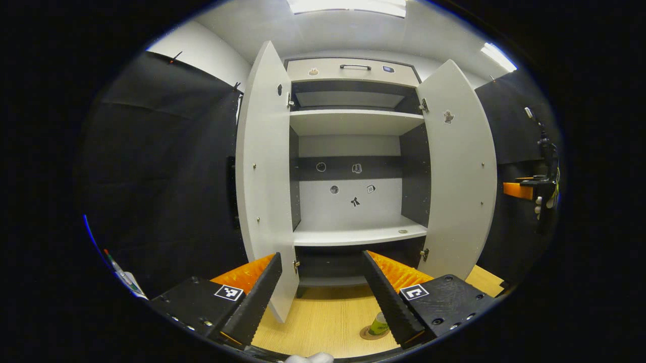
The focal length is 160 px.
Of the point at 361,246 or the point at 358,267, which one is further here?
the point at 361,246

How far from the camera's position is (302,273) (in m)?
0.536

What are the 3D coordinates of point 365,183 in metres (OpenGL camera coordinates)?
(0.193, 0.000, -0.710)

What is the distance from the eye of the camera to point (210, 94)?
26.91 inches

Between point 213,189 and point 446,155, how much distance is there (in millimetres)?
1119

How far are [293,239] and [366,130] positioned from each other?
0.552 metres

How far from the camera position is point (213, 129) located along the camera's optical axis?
791 millimetres

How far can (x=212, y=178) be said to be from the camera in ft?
2.658

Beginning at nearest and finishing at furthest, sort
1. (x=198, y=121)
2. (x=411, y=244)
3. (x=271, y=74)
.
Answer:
(x=271, y=74), (x=411, y=244), (x=198, y=121)

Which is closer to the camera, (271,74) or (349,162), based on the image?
(271,74)

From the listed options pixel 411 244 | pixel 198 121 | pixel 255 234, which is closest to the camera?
pixel 255 234

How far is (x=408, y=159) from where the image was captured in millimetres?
623

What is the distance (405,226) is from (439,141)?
37.9cm

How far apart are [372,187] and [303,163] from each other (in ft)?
1.096

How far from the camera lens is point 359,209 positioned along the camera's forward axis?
0.718 metres

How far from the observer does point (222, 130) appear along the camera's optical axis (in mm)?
866

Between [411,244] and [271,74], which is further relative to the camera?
[411,244]

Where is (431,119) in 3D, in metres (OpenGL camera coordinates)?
(0.352, 0.236, -0.397)

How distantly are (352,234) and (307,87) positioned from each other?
24.54 inches

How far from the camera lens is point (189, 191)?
25.47 inches

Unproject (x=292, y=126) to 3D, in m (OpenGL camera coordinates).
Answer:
(-0.108, 0.239, -0.555)

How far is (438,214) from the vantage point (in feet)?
1.299

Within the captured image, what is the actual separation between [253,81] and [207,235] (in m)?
0.938
